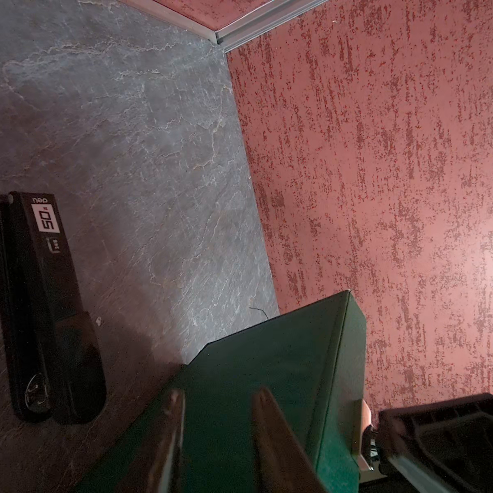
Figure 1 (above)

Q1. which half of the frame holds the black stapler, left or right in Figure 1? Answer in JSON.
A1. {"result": "left"}

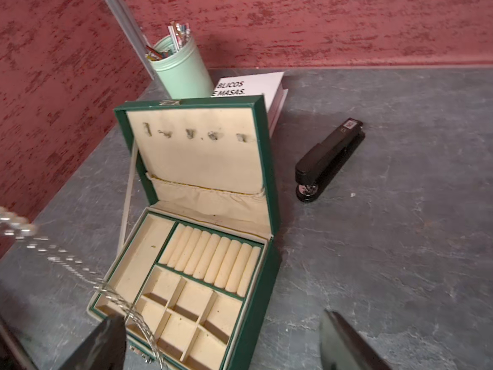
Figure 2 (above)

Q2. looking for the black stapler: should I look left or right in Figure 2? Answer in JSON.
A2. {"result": "right"}

